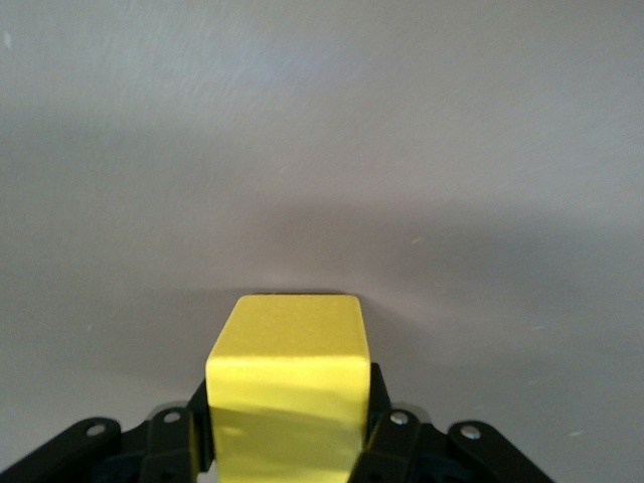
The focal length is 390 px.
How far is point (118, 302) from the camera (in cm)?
17.3
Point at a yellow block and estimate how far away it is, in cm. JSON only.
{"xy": [287, 366], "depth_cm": 11.6}
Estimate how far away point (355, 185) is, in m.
0.155
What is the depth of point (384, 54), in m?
0.143
